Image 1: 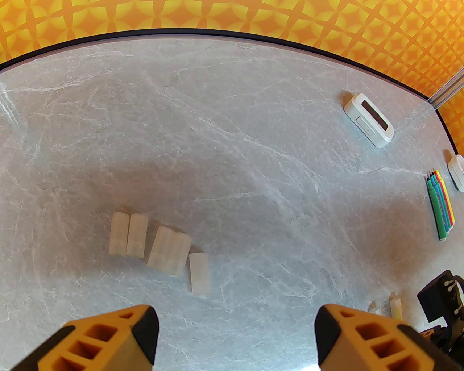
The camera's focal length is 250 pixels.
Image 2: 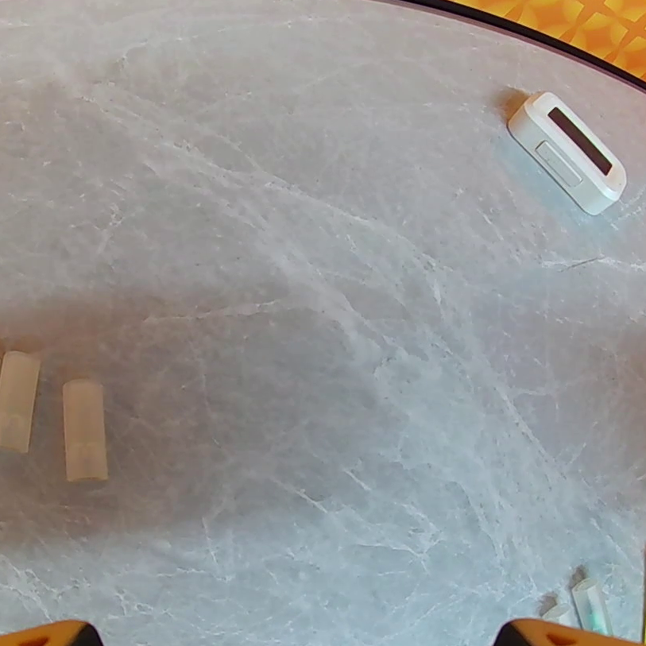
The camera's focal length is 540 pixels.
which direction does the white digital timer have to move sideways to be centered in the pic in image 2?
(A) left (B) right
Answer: A
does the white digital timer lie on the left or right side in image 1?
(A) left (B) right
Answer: B
